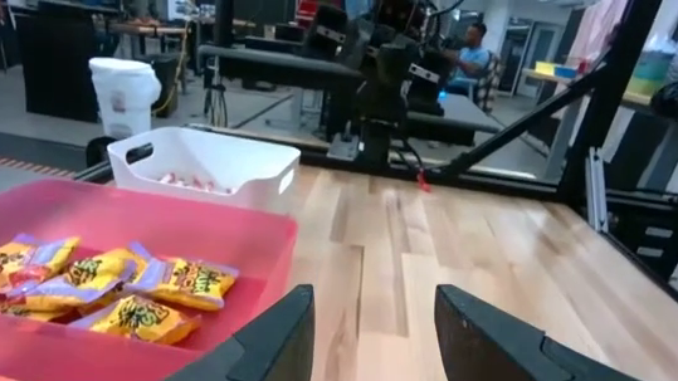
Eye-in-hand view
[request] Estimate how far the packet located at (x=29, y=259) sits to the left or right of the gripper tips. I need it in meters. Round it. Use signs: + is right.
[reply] -0.25
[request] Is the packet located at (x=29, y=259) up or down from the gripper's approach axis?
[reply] down
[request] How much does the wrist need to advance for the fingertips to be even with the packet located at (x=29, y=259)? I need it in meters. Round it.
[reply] 0.19
